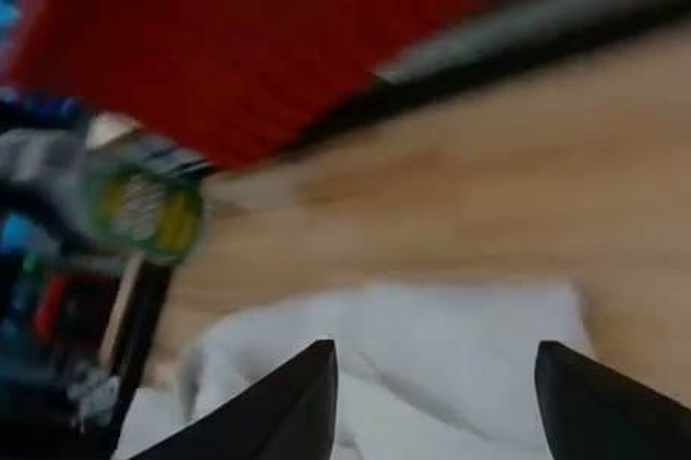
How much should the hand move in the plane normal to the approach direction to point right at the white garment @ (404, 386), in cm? It's 0.3 centimeters left and 11.5 centimeters down.
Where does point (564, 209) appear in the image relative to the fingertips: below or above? In the image, point (564, 209) is above the fingertips.
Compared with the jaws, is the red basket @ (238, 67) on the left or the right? The answer is left.
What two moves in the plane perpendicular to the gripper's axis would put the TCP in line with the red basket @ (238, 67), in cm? The gripper should go 13.2 centimeters left and 7.3 centimeters up.
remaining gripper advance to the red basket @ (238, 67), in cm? Close to 32.4 centimeters.
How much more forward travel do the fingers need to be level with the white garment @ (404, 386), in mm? Estimated 166 millimeters.
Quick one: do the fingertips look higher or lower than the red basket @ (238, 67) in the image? In the image, the fingertips appear lower than the red basket @ (238, 67).
